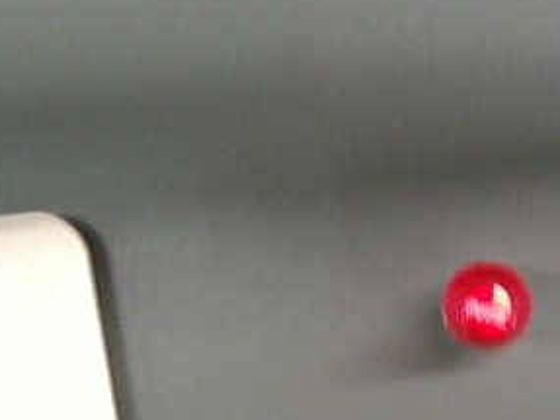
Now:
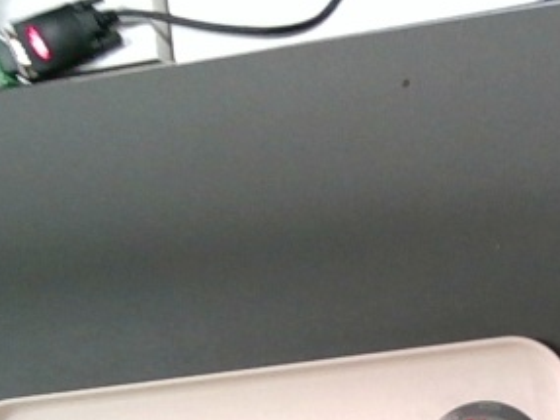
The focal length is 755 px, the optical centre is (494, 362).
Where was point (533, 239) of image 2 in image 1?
[63, 134]
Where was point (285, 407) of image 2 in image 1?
out of view
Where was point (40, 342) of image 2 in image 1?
out of view
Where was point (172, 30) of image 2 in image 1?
out of view
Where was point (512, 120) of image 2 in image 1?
[40, 33]
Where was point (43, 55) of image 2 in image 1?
out of view
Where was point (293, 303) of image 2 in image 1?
out of view
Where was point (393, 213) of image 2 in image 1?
out of view
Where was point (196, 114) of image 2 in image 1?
out of view
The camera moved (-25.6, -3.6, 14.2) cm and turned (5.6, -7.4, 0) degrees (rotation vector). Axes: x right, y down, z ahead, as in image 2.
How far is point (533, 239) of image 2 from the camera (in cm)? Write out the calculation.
Match in image 1: (63, 134)
Lens distortion: too large to triangulate
Depth ≈ 43.2 cm
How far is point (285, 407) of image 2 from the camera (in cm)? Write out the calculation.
Match in image 1: out of view, so can't triangulate
Depth ≈ 44.7 cm
